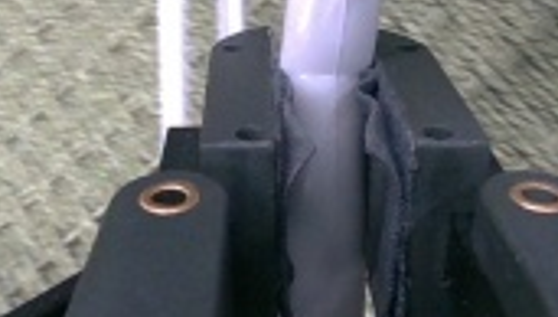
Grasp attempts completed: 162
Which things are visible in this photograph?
A black gripper with padded jaws, several pale rod-like objects and a textured beige surface are visible.

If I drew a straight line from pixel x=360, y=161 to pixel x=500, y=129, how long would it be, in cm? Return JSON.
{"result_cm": 11}

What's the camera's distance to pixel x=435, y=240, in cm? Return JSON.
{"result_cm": 9}

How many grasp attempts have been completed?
162 grasp attempts.

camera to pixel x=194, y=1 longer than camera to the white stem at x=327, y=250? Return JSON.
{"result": true}

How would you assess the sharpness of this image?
Rather soft and slightly blurry.

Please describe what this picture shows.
The picture shows a pale, translucent rod-like object between the dark, padded jaws of a black gripper, with other whitish rod-like shapes behind it and a textured beige surface in the background.

